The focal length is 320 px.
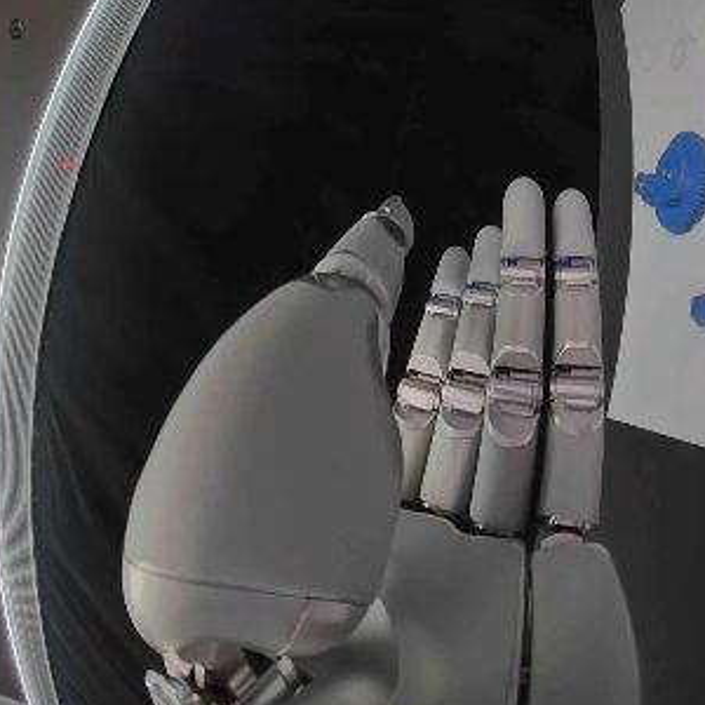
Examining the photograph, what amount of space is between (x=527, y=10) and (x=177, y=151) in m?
1.004

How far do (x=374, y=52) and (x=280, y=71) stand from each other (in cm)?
25.8

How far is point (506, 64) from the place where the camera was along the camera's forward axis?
0.526 meters

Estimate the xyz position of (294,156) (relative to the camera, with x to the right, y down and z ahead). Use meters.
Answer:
(-0.133, -0.356, 0.662)

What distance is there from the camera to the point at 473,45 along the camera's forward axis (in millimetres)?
547

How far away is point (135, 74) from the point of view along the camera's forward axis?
0.952m

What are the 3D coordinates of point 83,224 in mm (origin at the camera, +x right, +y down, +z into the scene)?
(-1060, -379, 940)

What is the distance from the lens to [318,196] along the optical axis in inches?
25.10

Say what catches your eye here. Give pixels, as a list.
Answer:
- gear (680,184)

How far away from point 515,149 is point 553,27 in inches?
12.75

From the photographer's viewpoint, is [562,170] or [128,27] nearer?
[562,170]

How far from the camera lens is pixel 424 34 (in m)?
0.580

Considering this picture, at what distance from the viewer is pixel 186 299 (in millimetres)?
724

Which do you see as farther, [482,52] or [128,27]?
[128,27]

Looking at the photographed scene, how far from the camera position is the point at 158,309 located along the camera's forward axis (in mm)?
751

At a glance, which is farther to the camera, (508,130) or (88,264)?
(88,264)

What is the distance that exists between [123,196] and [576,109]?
4.292 ft

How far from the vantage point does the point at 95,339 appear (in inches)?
32.85
